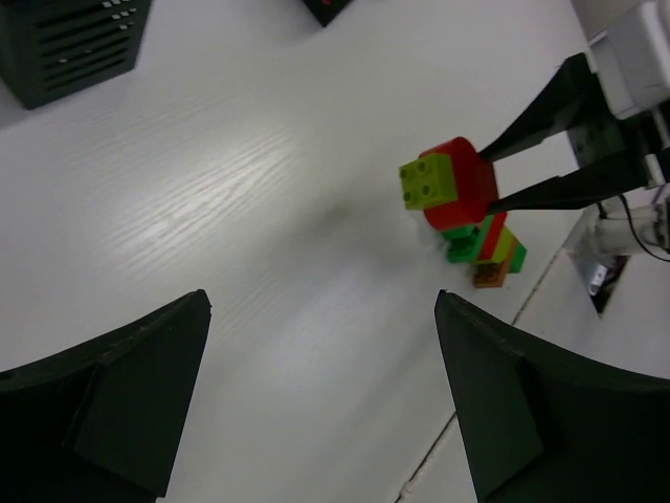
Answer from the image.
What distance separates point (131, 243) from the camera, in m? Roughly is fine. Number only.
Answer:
0.27
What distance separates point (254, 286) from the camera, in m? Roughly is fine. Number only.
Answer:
0.31
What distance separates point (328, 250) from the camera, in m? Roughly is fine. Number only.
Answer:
0.35
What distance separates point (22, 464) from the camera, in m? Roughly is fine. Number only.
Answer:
0.06
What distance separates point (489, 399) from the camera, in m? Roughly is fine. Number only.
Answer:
0.10
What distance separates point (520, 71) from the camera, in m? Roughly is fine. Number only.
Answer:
0.55
